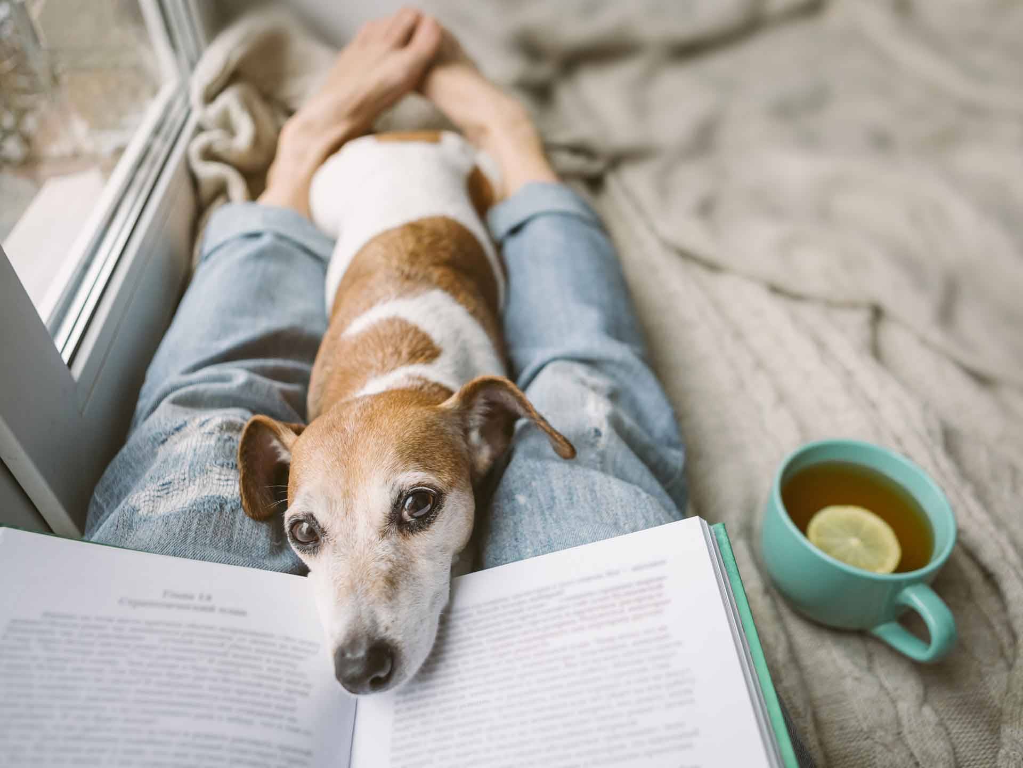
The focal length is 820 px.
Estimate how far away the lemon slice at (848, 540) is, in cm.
46.5
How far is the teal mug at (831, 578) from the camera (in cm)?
45.0
